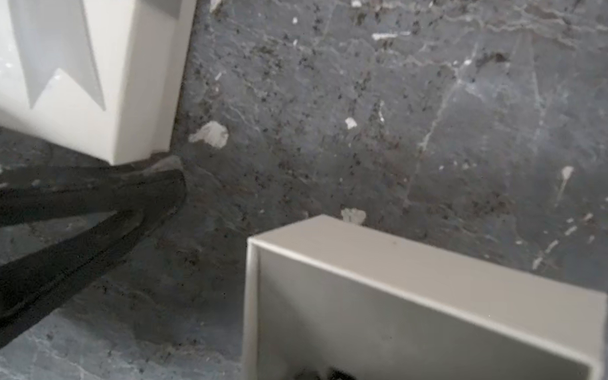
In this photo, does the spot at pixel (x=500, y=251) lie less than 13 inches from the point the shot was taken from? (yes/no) yes
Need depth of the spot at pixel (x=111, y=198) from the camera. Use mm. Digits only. 128
